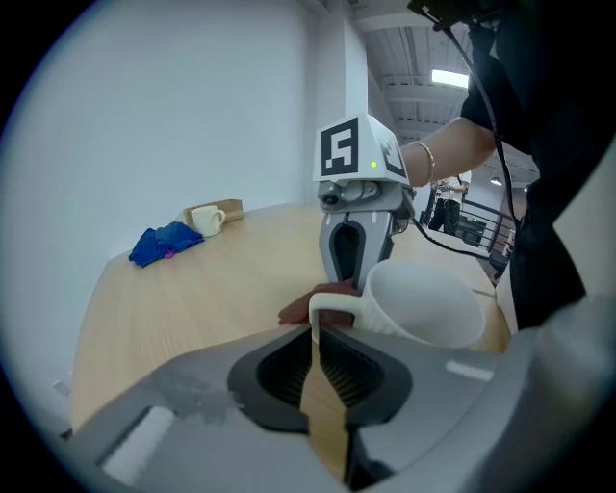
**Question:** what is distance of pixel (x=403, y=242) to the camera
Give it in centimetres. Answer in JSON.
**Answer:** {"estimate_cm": 41.6}

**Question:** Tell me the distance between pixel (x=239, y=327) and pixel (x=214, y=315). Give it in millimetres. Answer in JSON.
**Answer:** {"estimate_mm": 46}

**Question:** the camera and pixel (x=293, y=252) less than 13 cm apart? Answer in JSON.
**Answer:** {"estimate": false}

